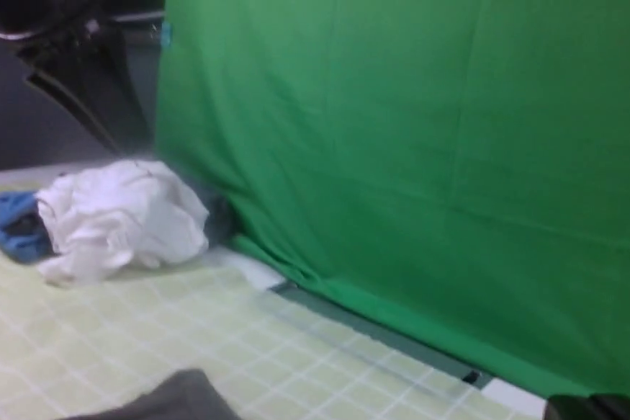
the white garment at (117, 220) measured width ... 19.1 cm
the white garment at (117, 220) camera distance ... 77.1 cm
